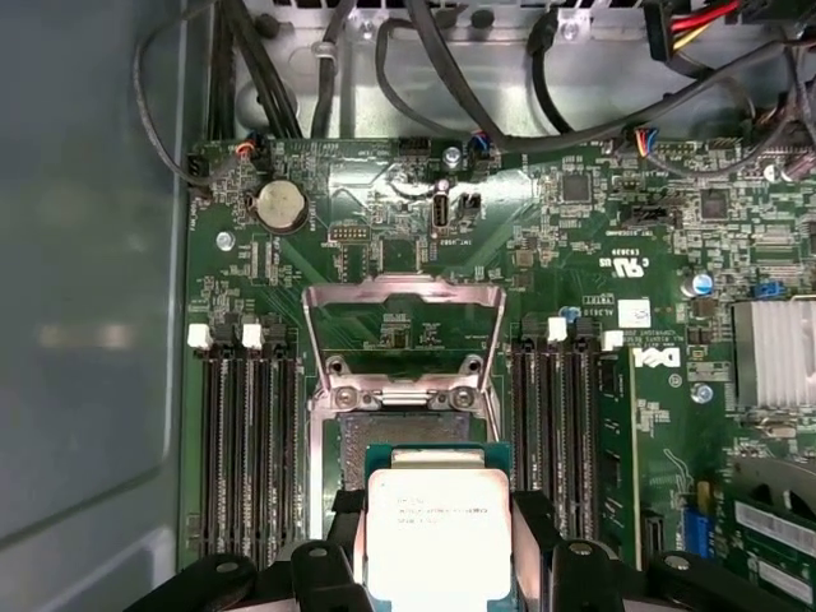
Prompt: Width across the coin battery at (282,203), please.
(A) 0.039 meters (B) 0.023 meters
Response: B

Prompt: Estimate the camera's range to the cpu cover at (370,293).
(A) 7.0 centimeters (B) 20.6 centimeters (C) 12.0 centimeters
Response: B

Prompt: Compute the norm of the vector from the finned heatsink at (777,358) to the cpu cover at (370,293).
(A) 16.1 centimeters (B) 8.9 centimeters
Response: A

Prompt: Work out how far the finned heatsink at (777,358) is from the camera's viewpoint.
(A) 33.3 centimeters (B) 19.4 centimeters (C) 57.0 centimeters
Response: B

